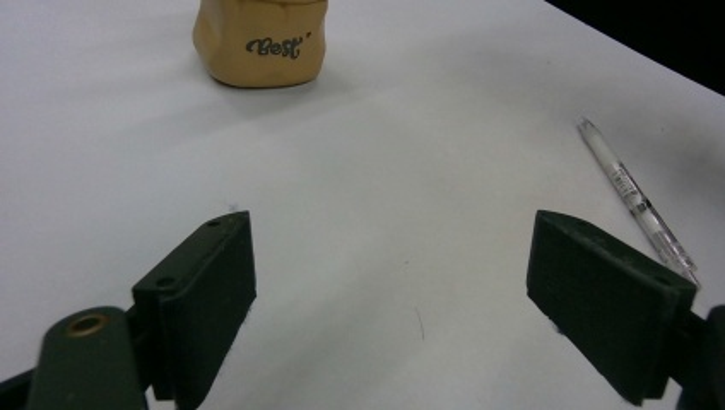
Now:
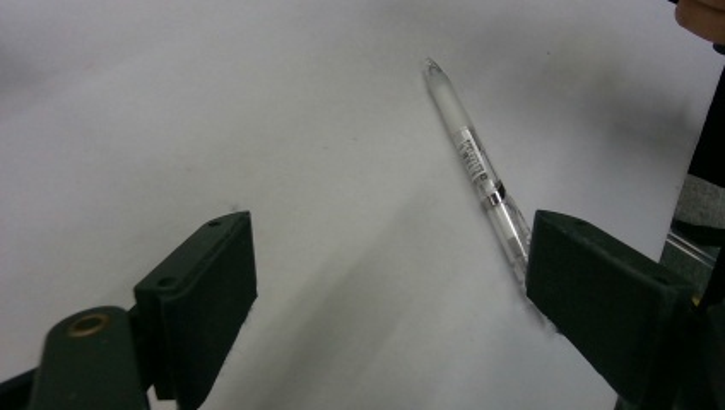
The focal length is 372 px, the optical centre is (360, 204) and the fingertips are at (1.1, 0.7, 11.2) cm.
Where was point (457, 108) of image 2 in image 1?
[609, 150]
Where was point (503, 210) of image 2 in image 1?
[649, 215]
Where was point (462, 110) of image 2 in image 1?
[613, 152]
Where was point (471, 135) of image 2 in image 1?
[621, 167]
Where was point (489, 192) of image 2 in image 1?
[638, 202]
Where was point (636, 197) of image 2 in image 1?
out of view
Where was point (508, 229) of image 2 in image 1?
[653, 227]
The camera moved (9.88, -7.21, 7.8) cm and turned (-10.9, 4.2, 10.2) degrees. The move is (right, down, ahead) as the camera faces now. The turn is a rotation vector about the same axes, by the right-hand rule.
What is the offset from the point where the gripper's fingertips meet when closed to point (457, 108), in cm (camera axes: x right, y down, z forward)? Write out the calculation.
Same point in image 1: (609, 150)
Lens distortion: small
Corrected for the turn = (609, 150) rotated by (10.9, -4.2, -10.2) degrees = (564, 37)
Disparity in x = 564 - 457 = 107 px
Pixels from centre = 564 - 360 = 204 px
Depth = (focal length * move right - pixels from centre * move ahead) / disparity = (372 * 9.88 - 204 * 7.8) / 107 = (3675.36 - 1591.2) / 107 = 2084.16 / 107 = 19.5 cm
Right of the camera = (x - centre x) * depth / focal length = (457 - 360) * 19.5 / 372 = 5.1 cm
Down from the camera = (y - centre y) * depth / focal length = (108 - 204) * 19.5 / 372 = -5.0 cm
From the fingertips = (right, down, depth) - fingertips = (5.1, -5.0, 19.5) - (1.1, 0.7, 11.2) = (4.0, -5.7, 8.3) cm
Between the fingers? no
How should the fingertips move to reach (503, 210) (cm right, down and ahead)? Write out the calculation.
Same point in image 1: (649, 215)
Lens distortion: small
Corrected for the turn = (649, 215) rotated by (10.9, -4.2, -10.2) degrees = (605, 97)
Disparity in y = 97 - 210 = -113 px
Pixels from centre = 97 - 204 = -107 px
Depth = (focal length * move down - pixels from centre * move ahead) / disparity = (372 * (-7.21) - (-107) * 7.8) / (-113) = (-2682.12 - (-834.6)) / (-113) = -1847.52 / (-113) = 16.3 cm
Right of the camera = (x - centre x) * depth / focal length = (503 - 360) * 16.3 / 372 = 6.3 cm
Down from the camera = (y - centre y) * depth / focal length = (210 - 204) * 16.3 / 372 = 0.3 cm
From the fingertips = (right, down, depth) - fingertips = (6.3, 0.3, 16.3) - (1.1, 0.7, 11.2) = (5.2, -0.4, 5.1) cm
Between the fingers? no
